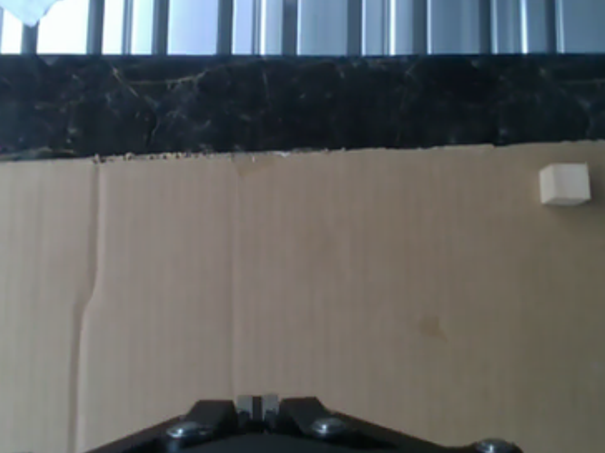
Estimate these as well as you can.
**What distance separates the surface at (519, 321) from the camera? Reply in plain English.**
428 millimetres, roughly.

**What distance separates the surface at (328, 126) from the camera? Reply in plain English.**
447 millimetres, roughly.

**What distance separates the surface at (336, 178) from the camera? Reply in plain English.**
437 millimetres, roughly.

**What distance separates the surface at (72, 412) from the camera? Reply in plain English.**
413 millimetres, roughly.

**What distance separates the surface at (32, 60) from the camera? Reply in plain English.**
446 millimetres, roughly.

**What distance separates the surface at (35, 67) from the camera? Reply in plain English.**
445 millimetres, roughly.

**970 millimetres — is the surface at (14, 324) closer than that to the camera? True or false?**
True.

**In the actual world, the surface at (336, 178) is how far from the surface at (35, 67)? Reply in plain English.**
The distance is about 193 millimetres.

